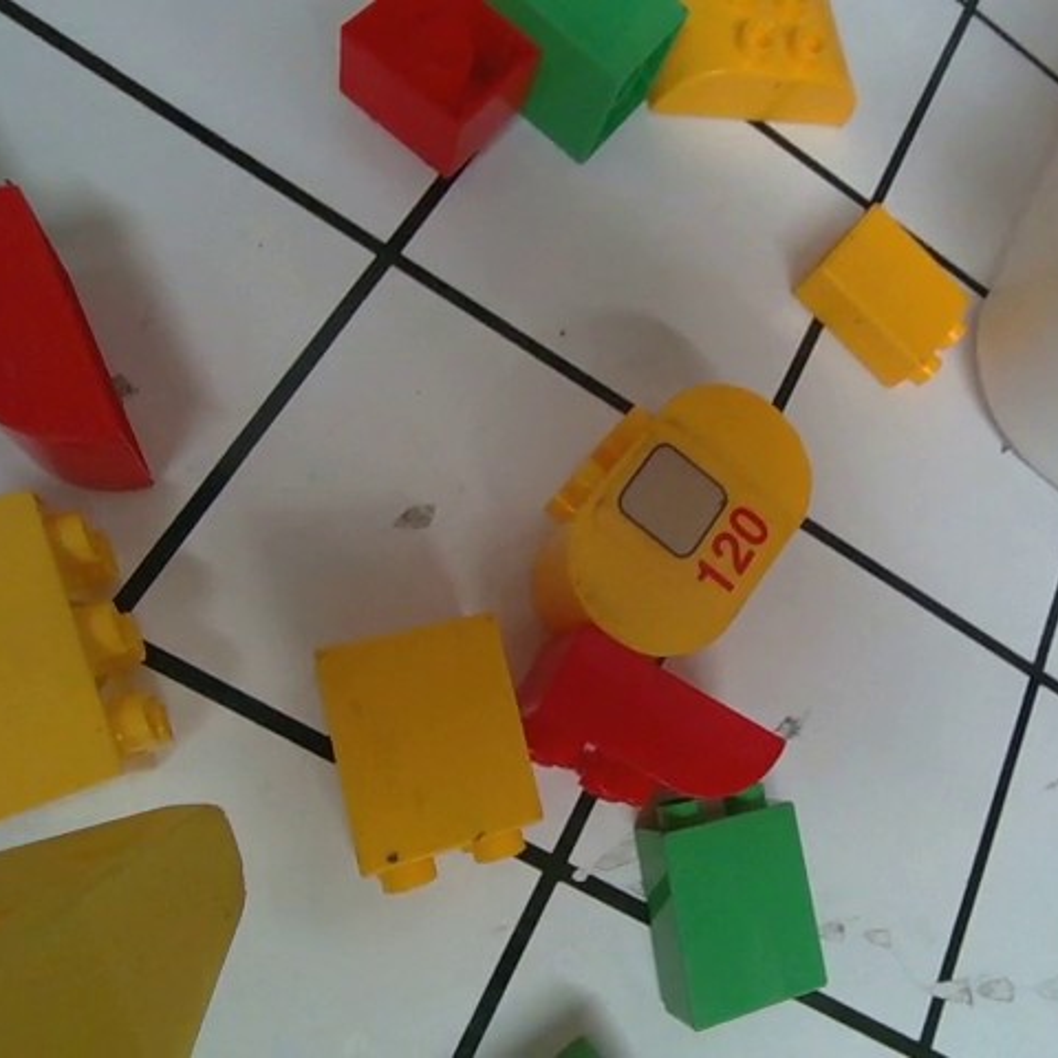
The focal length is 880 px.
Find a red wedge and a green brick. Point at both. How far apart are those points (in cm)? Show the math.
Red wedge: at (629, 730), depth ≈ 16.2 cm
Green brick: at (730, 909), depth ≈ 17.7 cm
Gap in the image plane ≈ 4.5 cm
Depth gap = 17.7 − 16.2 = 1.5 cm
Total distance = √(gap in the image plane² + depth gap²) = √(4.5² + 1.5²) = 4.7 cm
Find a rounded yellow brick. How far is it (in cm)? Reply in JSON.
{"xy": [673, 543], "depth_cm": 17.4}
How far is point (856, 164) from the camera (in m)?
0.26
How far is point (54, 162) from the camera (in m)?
0.18
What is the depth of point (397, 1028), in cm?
16.5
